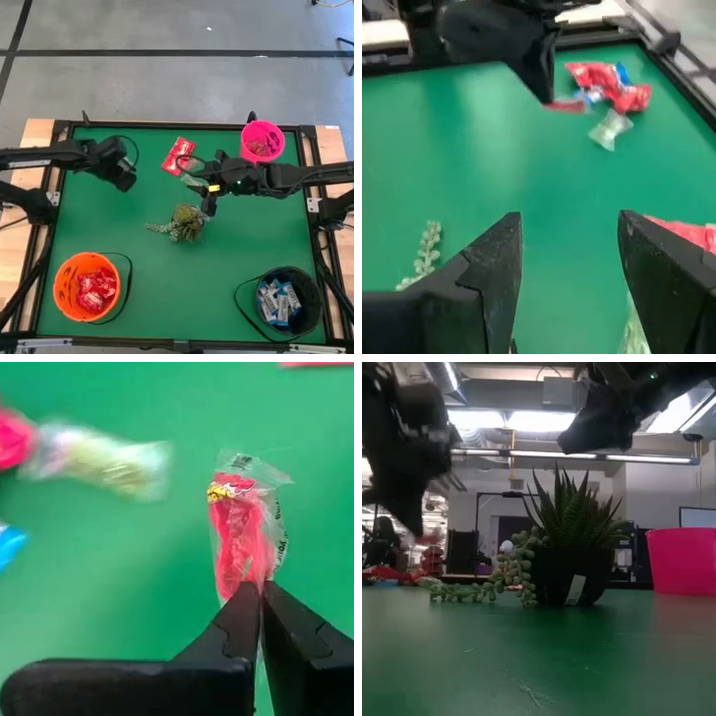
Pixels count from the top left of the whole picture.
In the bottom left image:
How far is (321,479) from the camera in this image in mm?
189

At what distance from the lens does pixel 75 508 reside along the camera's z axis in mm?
186

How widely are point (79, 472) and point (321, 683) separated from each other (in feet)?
0.530

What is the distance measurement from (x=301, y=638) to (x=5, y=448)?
168 millimetres

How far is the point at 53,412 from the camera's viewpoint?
7.46 inches

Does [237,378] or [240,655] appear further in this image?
[237,378]

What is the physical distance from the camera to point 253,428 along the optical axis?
190 mm

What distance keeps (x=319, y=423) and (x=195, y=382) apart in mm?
81

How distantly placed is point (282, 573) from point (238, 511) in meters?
0.096

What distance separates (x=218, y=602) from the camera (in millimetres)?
185

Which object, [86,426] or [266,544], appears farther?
[86,426]

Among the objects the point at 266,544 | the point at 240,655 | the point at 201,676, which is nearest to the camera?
the point at 201,676

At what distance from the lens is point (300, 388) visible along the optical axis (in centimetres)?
19.2

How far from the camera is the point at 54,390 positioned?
19.0cm

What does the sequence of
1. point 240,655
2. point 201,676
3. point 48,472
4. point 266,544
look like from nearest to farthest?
point 201,676, point 240,655, point 266,544, point 48,472

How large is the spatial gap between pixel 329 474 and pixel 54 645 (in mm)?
190

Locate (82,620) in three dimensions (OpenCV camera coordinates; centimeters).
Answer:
(-5.1, 4.5, 18.3)

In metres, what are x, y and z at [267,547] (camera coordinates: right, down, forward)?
(0.031, 0.003, 0.104)

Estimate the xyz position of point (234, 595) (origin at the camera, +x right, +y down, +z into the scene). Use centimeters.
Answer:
(1.7, 1.6, 9.0)

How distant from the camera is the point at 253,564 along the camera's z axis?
10.6 centimetres

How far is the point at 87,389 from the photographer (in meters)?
0.191

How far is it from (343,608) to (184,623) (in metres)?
0.098

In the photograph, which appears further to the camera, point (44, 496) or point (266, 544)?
point (44, 496)
